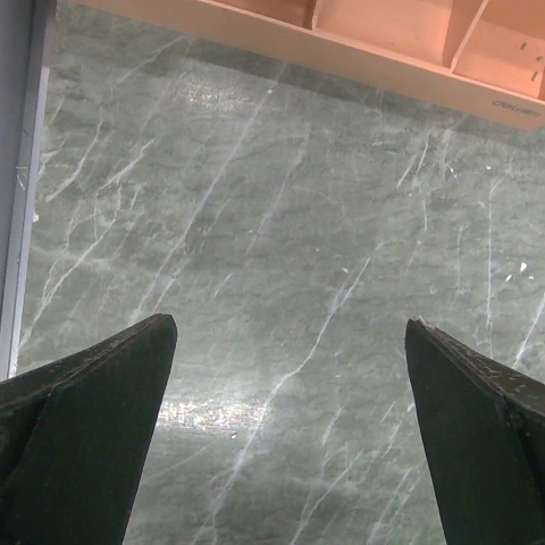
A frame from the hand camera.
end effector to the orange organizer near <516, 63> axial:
22 centimetres.
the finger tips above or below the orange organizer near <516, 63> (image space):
Below.
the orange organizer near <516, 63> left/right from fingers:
Right: 14 centimetres.
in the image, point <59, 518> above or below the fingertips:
Below.
